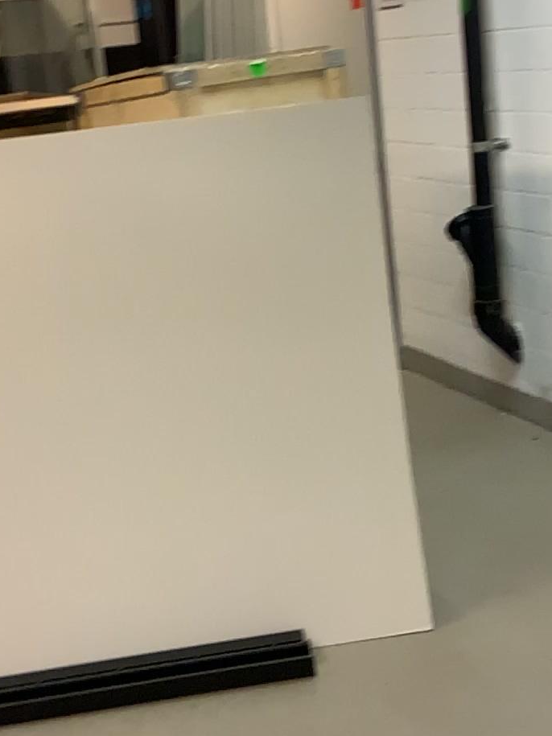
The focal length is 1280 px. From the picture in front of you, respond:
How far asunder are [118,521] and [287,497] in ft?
1.44

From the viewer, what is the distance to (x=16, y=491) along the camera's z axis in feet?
10.9

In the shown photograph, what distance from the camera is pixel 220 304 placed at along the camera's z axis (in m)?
3.30

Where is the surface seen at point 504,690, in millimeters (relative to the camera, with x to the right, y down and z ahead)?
(532, 746, 3062)

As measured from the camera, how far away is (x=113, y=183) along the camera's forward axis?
323cm

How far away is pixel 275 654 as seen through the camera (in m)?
3.26

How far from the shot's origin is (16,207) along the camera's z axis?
3.23 meters

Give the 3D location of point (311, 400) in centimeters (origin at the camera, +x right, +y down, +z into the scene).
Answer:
(9, 8, 335)

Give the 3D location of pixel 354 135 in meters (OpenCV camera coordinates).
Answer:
(0.20, -0.59, 3.24)

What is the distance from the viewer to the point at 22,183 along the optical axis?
3.21 m

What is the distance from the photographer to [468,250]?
475 cm

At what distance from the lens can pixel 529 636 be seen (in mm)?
3301

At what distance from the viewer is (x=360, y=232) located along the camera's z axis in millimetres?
3283
